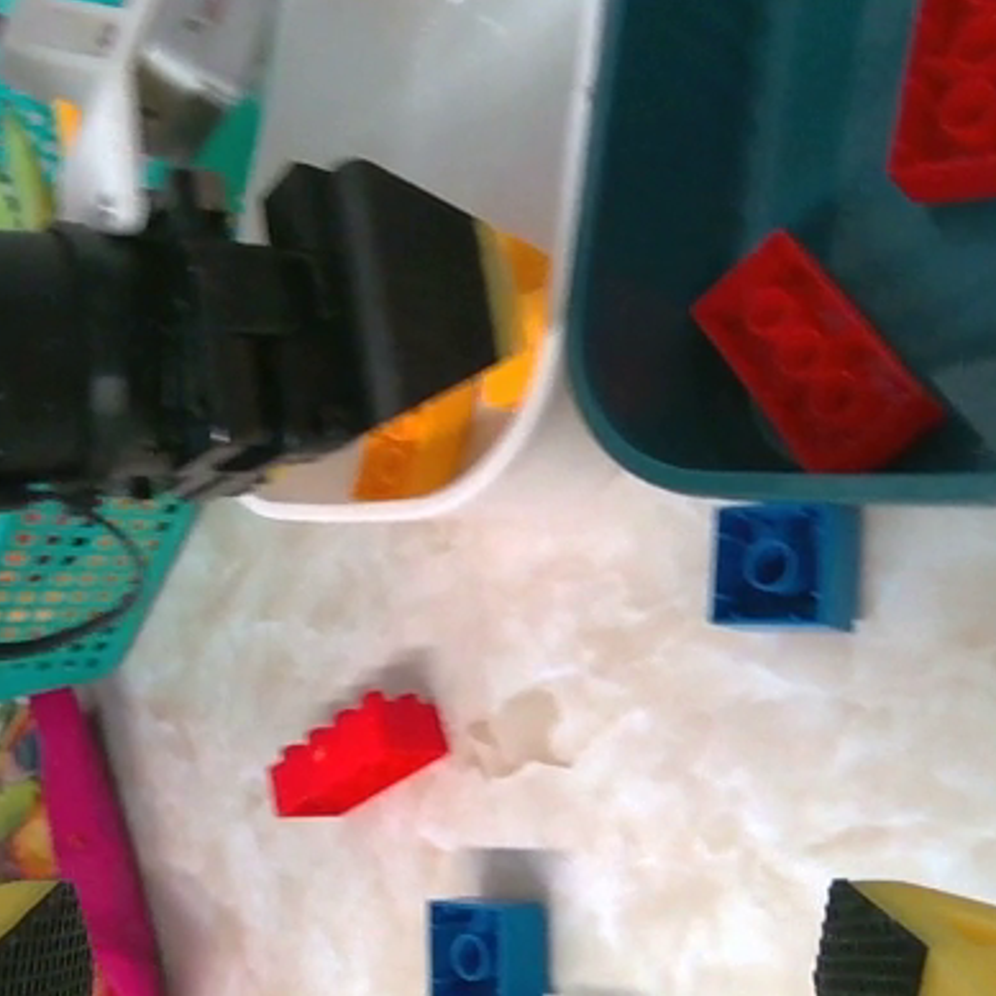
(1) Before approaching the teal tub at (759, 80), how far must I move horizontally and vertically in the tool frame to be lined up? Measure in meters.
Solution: right by 0.092 m, up by 0.069 m
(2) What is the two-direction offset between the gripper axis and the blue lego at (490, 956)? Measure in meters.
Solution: right by 0.012 m, down by 0.169 m
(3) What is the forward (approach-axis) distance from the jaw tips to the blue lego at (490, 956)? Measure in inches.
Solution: 5.9 in
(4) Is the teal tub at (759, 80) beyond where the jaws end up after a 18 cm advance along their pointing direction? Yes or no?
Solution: yes
